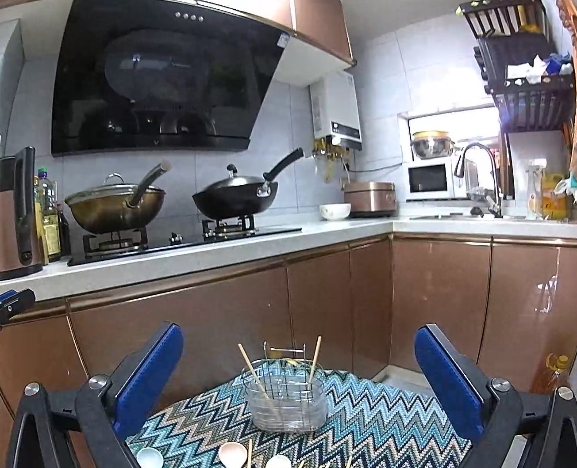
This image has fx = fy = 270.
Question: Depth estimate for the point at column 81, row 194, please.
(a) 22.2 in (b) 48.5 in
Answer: (a)

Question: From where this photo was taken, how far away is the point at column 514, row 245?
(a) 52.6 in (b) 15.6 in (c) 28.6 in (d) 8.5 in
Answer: (c)

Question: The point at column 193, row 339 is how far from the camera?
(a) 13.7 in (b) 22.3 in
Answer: (b)

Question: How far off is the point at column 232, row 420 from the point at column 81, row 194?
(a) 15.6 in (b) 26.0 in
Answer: (b)

